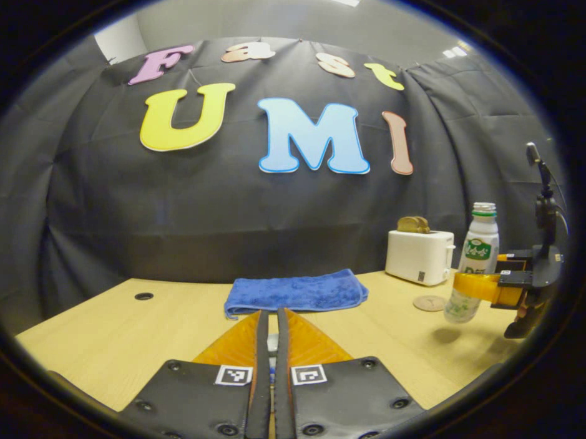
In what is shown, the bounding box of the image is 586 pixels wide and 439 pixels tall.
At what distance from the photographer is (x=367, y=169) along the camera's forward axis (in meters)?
0.671

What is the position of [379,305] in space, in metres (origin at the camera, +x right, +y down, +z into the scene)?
(0.222, 0.239, 0.424)

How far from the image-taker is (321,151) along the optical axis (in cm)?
64.1

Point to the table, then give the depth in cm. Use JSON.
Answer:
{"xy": [148, 332], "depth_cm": 26.5}

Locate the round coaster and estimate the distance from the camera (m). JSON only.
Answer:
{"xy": [430, 302], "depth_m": 0.378}

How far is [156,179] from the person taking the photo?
1.775 ft

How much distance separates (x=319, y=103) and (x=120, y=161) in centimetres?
80.5

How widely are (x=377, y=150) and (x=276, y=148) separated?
1.300ft

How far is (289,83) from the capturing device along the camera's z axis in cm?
63.4

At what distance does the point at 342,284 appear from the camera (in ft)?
1.663

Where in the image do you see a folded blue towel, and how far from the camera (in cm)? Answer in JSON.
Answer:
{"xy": [296, 292], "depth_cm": 47.7}

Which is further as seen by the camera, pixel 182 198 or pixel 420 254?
pixel 182 198

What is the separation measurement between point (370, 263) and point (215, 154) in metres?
0.688

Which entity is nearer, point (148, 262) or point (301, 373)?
point (301, 373)

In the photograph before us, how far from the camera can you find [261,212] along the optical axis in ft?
1.991

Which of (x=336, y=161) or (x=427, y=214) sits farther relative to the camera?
(x=427, y=214)

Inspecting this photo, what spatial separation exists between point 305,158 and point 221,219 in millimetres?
351

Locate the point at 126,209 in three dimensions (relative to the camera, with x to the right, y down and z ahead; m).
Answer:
(-0.576, -0.048, 0.518)

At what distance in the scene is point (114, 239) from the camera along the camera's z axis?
510mm

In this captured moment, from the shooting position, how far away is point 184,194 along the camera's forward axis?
0.562 meters
